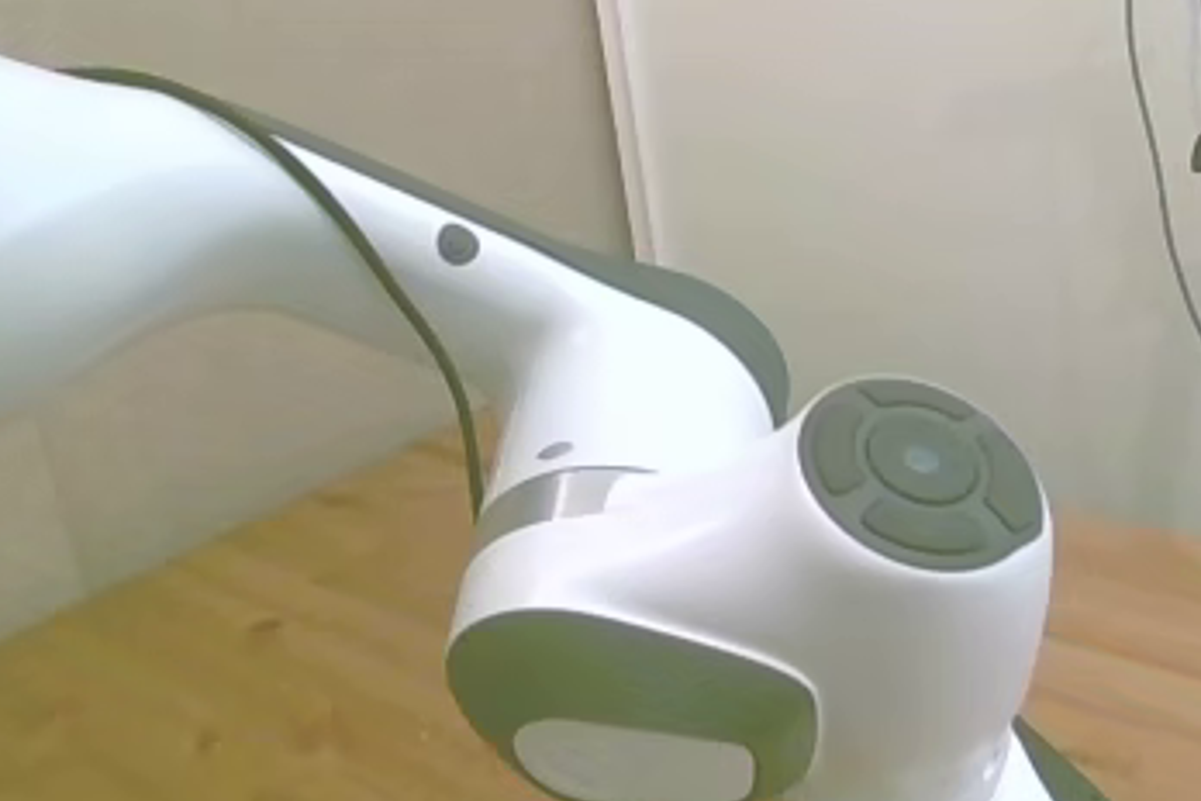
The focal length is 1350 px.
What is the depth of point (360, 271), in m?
0.436
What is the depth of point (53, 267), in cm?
33.1
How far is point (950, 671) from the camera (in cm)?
37.4
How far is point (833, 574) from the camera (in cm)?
36.2
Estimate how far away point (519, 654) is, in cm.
37.8
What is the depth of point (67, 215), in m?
0.334
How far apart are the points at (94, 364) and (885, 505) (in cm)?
21.6
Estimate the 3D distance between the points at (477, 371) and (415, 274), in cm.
5.2
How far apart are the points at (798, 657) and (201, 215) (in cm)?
20.7
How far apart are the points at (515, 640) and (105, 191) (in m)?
0.163
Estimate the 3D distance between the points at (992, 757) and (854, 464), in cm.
13.1
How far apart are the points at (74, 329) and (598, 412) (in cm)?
15.5
